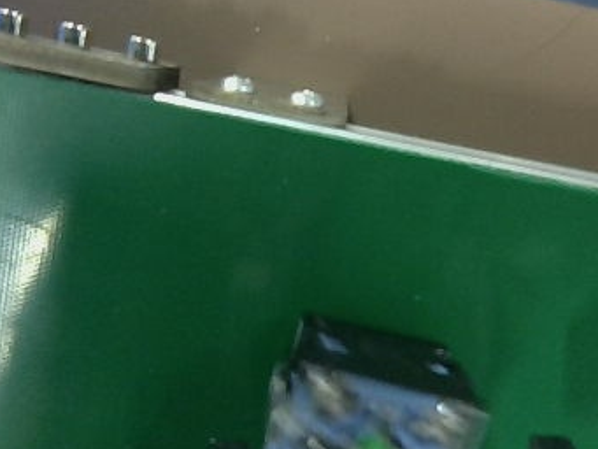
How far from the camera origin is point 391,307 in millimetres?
171

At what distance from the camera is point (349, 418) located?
0.15m

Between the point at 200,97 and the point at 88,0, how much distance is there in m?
0.08

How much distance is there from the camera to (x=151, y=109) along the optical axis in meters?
0.17

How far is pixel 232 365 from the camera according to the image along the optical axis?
0.18 meters

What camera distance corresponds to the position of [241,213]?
0.554ft

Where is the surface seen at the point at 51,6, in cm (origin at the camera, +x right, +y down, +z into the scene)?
(-6.9, -6.1, 22.8)

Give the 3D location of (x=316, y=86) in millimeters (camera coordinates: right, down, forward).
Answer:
(5, -39, 228)

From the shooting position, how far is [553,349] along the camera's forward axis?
17.0 centimetres

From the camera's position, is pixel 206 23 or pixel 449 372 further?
pixel 206 23

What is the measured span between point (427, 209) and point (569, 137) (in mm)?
82

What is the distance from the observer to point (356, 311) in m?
0.17

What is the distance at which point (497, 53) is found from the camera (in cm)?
22.1

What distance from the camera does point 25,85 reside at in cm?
16.6

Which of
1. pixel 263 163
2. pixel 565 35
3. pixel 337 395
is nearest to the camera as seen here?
pixel 337 395

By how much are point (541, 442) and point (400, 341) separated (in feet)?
0.11

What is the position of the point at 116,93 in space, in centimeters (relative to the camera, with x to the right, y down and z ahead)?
(-3.7, -2.7, 16.5)

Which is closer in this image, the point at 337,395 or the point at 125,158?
the point at 337,395

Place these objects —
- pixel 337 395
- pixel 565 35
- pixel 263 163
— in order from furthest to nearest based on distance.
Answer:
pixel 565 35 > pixel 263 163 > pixel 337 395

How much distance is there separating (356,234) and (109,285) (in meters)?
0.05

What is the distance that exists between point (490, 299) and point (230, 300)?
0.06 m

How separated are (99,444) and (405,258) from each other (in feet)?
0.26

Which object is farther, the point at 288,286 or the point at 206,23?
the point at 206,23
